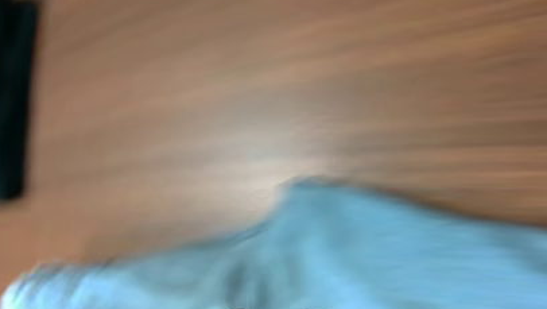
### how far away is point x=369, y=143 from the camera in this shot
It's about 261 millimeters away.

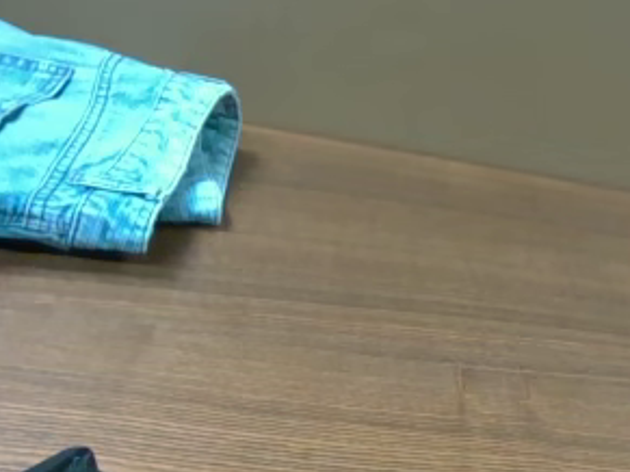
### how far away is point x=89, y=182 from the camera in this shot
It's about 421 millimeters away.

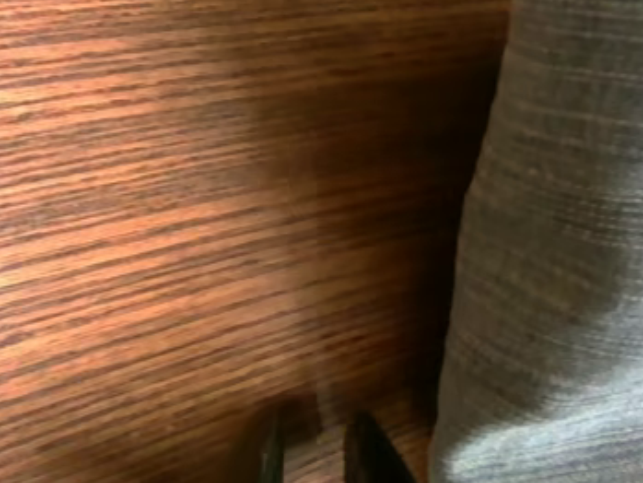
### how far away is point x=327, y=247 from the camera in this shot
It's about 99 millimeters away.

